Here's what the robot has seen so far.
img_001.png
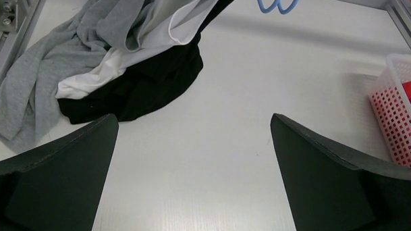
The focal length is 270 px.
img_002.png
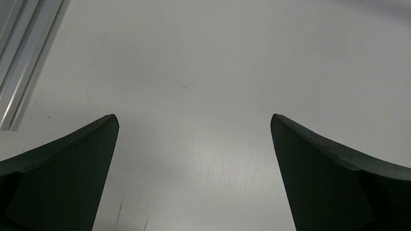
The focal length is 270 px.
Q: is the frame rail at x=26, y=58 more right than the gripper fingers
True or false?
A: False
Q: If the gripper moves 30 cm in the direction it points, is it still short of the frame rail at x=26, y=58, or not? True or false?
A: False
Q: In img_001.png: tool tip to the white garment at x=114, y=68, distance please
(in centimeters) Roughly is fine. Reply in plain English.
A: Straight-line range from the fingertips to the white garment at x=114, y=68: 32 cm.
